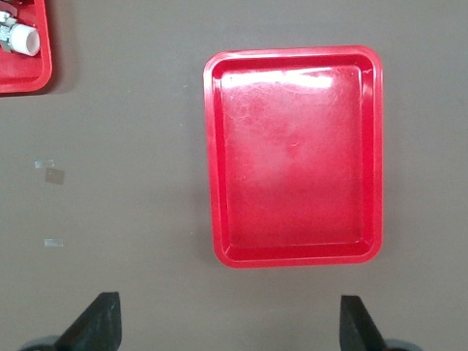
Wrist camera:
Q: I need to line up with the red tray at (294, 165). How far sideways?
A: Probably 72 millimetres to the right.
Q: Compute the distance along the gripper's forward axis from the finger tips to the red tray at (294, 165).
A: 438 millimetres forward.
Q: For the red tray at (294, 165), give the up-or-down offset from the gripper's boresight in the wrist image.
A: Approximately 11 millimetres up.
